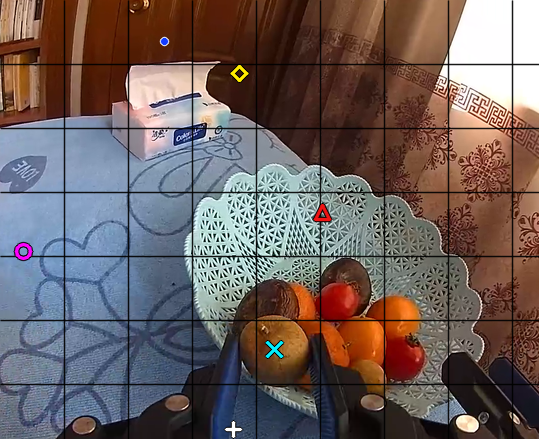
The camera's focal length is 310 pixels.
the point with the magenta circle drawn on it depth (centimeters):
19.0
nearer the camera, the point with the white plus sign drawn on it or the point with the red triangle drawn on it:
point with the white plus sign drawn on it
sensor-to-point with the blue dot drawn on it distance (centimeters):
99.2
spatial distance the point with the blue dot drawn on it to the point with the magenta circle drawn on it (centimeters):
107.9
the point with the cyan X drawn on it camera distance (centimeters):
10.1
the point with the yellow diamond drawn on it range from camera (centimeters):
113.7
